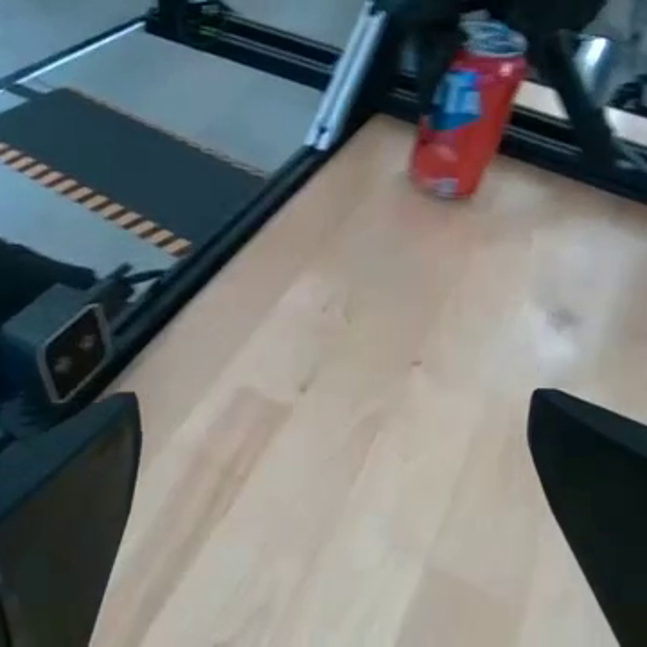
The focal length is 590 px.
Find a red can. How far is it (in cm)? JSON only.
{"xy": [464, 123], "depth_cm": 44.6}
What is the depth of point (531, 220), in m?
0.481
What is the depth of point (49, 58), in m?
2.328
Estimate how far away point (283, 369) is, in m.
0.347
